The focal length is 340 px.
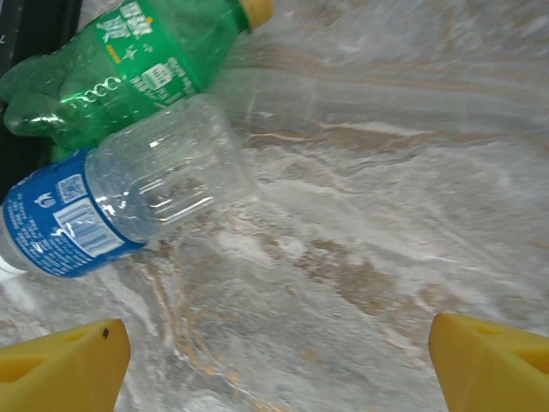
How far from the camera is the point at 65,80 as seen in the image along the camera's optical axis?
0.178m

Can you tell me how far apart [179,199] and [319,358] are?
0.124 m

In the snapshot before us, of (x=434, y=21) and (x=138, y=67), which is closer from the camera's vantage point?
(x=138, y=67)

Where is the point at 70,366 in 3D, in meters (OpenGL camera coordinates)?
(-0.043, -0.034, -0.070)

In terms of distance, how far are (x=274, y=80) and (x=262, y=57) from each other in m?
0.019

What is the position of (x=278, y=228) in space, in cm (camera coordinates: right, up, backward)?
(0.2, -1.4, -21.2)

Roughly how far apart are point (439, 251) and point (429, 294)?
0.086ft

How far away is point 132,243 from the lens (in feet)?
0.589

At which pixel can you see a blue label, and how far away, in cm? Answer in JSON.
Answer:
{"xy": [70, 216], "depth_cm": 15.9}

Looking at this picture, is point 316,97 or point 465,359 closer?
point 465,359

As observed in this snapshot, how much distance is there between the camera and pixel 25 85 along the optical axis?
0.177 metres

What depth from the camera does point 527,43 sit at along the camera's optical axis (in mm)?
211

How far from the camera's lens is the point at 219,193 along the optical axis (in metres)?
0.170

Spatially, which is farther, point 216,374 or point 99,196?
point 216,374

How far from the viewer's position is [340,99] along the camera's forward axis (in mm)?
218

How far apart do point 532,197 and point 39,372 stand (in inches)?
9.58

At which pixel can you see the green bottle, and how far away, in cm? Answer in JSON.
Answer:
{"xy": [129, 69], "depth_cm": 17.3}

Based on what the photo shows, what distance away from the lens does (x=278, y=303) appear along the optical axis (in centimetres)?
20.6

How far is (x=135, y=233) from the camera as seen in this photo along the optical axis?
0.566ft
